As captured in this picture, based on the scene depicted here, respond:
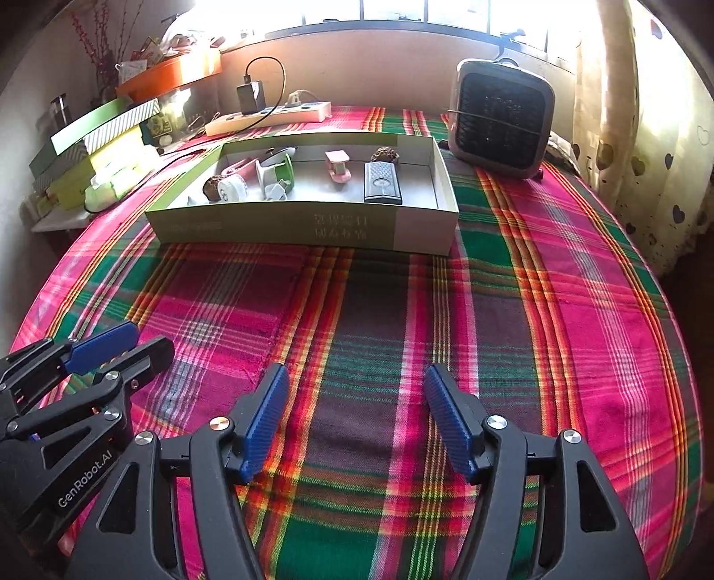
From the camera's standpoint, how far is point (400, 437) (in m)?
0.106

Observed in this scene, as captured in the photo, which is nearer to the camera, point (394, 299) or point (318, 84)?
point (394, 299)

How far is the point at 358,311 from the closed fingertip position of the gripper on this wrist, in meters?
0.036

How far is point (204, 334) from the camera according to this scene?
141 mm

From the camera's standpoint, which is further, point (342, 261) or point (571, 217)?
point (571, 217)

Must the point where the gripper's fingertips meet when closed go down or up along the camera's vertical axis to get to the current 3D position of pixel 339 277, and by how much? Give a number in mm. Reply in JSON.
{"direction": "up", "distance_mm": 50}

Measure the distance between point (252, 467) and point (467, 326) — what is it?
12.3 centimetres

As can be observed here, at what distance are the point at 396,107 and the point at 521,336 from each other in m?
0.587

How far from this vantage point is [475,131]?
0.237m

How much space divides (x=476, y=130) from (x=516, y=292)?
199 millimetres

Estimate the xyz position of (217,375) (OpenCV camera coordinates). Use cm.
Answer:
(-7.1, 3.9, 12.6)

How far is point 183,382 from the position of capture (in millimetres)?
122

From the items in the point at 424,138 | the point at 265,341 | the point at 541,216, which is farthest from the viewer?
the point at 424,138

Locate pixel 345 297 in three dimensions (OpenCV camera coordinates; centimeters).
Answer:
(-0.5, -0.1, 15.5)

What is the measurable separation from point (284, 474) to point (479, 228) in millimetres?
206

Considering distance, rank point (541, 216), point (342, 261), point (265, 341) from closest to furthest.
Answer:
point (265, 341), point (342, 261), point (541, 216)

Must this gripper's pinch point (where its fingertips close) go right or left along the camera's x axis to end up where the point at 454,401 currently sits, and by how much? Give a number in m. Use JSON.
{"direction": "right", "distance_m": 0.032}

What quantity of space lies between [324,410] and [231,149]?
30.0 cm

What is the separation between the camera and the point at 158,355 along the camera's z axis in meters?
0.117

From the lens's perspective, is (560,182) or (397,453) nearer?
(397,453)

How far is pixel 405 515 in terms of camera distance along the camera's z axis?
84 mm

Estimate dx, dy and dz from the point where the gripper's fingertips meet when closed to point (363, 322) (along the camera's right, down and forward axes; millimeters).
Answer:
(4, -24, 16)

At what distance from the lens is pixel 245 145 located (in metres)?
0.260

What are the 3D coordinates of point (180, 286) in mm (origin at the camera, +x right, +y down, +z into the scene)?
(-122, -9, 166)

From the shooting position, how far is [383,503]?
8.8 centimetres

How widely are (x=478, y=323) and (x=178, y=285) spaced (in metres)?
0.197

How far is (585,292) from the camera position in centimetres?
15.2
